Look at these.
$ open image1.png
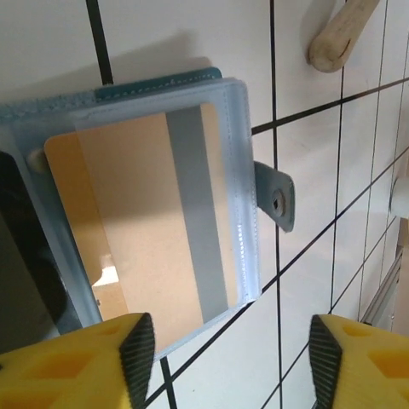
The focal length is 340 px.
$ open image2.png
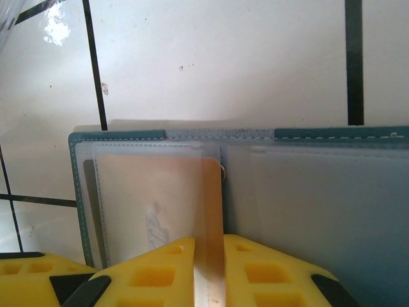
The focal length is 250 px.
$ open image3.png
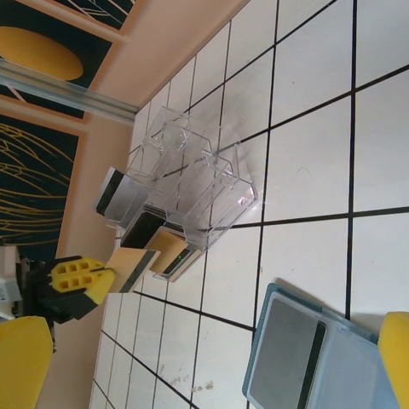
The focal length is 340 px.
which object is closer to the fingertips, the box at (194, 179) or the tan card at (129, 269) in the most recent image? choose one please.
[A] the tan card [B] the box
A
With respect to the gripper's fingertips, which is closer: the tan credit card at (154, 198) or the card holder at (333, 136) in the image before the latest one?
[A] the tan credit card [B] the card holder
A
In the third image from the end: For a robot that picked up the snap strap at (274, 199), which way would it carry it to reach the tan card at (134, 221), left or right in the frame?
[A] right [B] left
B
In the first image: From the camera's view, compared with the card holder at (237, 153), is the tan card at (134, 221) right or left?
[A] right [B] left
B
